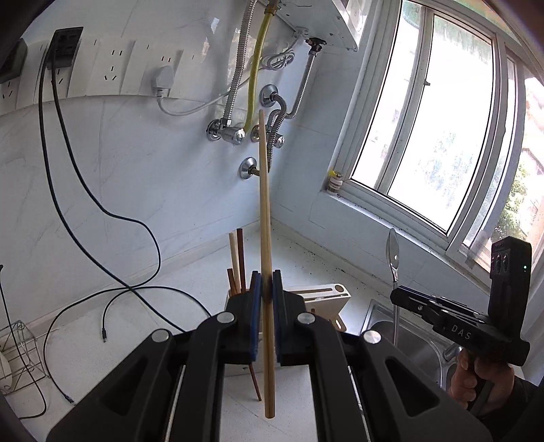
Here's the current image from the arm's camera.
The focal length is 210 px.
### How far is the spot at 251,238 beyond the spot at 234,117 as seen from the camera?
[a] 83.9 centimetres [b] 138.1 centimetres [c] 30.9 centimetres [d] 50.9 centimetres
c

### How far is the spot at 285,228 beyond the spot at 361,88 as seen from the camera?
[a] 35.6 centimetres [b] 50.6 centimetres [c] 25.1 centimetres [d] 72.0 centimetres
c

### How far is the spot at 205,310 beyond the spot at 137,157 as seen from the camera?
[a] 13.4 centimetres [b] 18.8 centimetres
a

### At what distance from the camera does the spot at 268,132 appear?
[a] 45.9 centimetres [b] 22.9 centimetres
a

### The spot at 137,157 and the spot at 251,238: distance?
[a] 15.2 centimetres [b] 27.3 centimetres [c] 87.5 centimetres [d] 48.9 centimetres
d

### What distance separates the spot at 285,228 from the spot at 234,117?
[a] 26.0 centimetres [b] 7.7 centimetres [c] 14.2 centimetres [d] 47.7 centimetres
d

